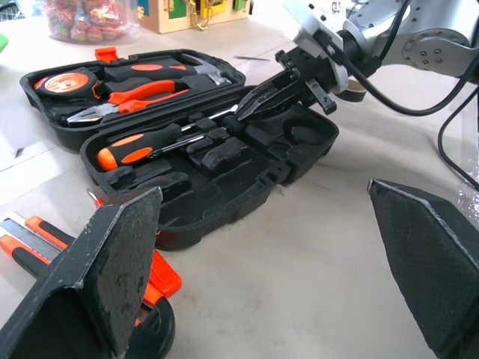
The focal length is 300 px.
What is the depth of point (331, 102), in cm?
26.1
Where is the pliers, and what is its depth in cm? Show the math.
Position in the image: (130, 101)
Edge pixels: (68, 117), (185, 85)
Span in the image = √((185 - 68)² + (117 - 85)²) = 121 px
Real span ≈ 12.2 cm
Distance from the camera = focal length · real span / span in the image = 300 · 12.2 / 121 = 30.2 cm
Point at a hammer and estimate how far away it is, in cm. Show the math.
Position in the image: (167, 69)
Edge pixels: (118, 67), (219, 70)
Span in the image = √((219 - 118)² + (70 - 67)²) = 101 px
Real span ≈ 11.5 cm
Distance from the camera = focal length · real span / span in the image = 300 · 11.5 / 101 = 34.2 cm
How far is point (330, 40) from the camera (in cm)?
24.4
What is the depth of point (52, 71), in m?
0.31
